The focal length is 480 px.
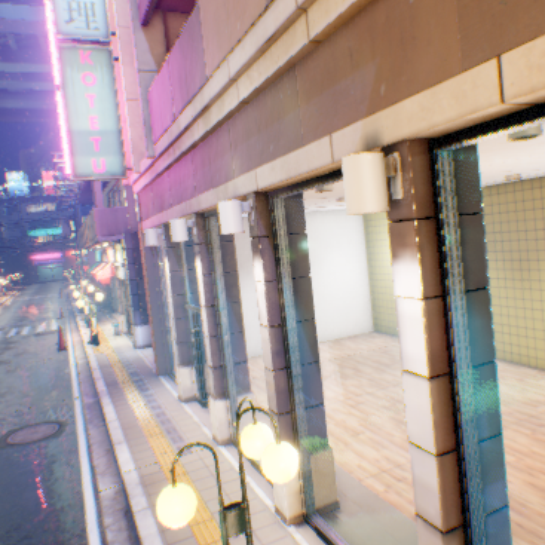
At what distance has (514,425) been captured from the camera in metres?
8.23

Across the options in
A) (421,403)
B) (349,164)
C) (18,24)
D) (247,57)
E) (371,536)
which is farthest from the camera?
(18,24)

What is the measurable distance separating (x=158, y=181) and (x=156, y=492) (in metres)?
6.60

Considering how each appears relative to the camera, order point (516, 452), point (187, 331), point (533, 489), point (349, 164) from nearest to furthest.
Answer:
point (349, 164)
point (533, 489)
point (516, 452)
point (187, 331)

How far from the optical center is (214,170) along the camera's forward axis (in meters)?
7.13

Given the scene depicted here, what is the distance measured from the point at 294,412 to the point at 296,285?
1.61 metres

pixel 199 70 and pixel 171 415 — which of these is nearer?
pixel 199 70

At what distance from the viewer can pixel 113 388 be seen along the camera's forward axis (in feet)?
43.6

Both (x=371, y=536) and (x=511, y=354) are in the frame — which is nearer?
(x=371, y=536)

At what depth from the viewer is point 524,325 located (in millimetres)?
11137

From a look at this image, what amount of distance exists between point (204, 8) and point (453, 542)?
6338 millimetres

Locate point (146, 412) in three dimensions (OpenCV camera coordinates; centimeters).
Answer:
(-286, 317, 1104)

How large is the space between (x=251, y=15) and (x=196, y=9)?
1988 millimetres

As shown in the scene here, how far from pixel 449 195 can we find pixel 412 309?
86 centimetres

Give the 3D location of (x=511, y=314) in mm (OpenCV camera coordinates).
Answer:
(5818, 997, 11430)

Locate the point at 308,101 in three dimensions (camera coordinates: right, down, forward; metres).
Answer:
(0.34, -1.59, 4.36)

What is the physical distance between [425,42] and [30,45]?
5355cm

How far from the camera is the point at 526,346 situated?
36.7 ft

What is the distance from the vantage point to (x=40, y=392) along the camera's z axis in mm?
14462

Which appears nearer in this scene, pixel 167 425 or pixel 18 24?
pixel 167 425

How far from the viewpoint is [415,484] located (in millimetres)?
3697

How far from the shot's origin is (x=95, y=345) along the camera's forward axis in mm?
19751

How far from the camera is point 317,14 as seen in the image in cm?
381
